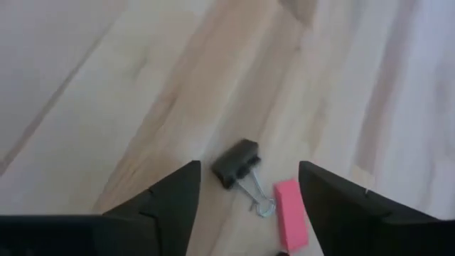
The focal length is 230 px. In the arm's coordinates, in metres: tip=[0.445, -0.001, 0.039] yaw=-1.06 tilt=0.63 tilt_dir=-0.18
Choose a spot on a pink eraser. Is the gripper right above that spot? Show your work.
Pink eraser: pixel (291, 205)
Where the gripper would land: (211, 163)
Error right in the picture ≈ 0.064 m
Error up in the picture ≈ -0.033 m
Picture right, in the arm's axes = (cos(yaw), sin(yaw)) = (cos(-1.06), sin(-1.06)) = (0.489, -0.872)
Picture up, in the arm's axes = (-sin(yaw), cos(yaw)) = (0.872, 0.489)
Move = error right × picture right + error up × picture up = 0.064 × (0.489, -0.872) + (-0.033) × (0.872, 0.489) = (0.003, -0.072) m
Goal = tip + move = (0.445, -0.001) + (0.003, -0.072) = (0.448, -0.073) m
Distance to move = √(0.003² + (-0.072)²) = 0.072 m
Lined up (within 0.02 m)? 0.072 ≥ 0.02, so no
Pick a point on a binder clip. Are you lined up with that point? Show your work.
Binder clip: pixel (237, 161)
Where the gripper would land: (211, 163)
Error right in the picture ≈ 0.017 m
Error up in the picture ≈ 0.001 m
Picture right, in the arm's axes = (cos(yaw), sin(yaw)) = (cos(-1.06), sin(-1.06)) = (0.489, -0.872)
Picture up, in the arm's axes = (-sin(yaw), cos(yaw)) = (0.872, 0.489)
Move = error right × picture right + error up × picture up = 0.017 × (0.489, -0.872) + 0.001 × (0.872, 0.489) = (0.009, -0.014) m
Goal = tip + move = (0.445, -0.001) + (0.009, -0.014) = (0.454, -0.015) m
Distance to move = √(0.009² + (-0.014)²) = 0.017 m
Lined up (within 0.02 m)? 0.017 < 0.02, so yes
